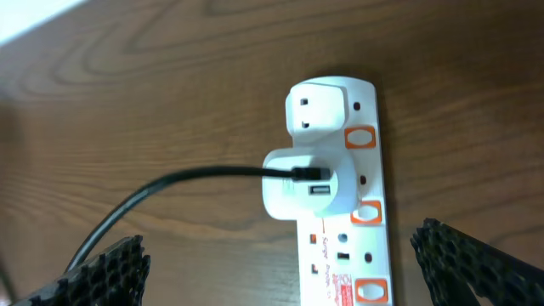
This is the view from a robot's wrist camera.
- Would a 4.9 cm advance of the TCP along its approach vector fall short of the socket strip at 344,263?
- Yes.
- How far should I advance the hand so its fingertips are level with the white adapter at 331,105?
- About 13.0 cm.
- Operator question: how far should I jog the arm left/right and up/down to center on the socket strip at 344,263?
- Right by 5.4 cm; down by 8.4 cm.
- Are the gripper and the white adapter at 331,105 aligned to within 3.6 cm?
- No.
